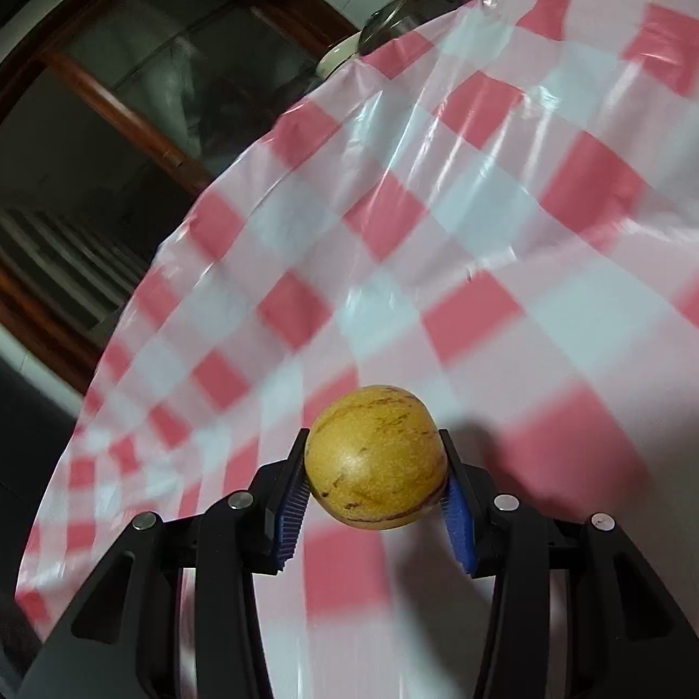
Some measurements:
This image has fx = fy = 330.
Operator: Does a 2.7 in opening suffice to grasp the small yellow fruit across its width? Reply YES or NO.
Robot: YES
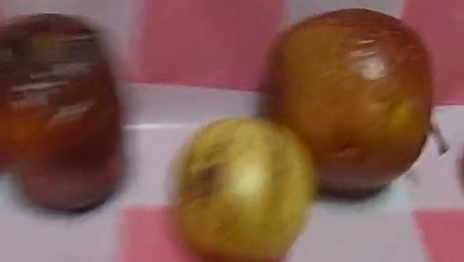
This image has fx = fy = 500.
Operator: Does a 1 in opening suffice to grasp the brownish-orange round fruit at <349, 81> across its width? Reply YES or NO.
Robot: NO
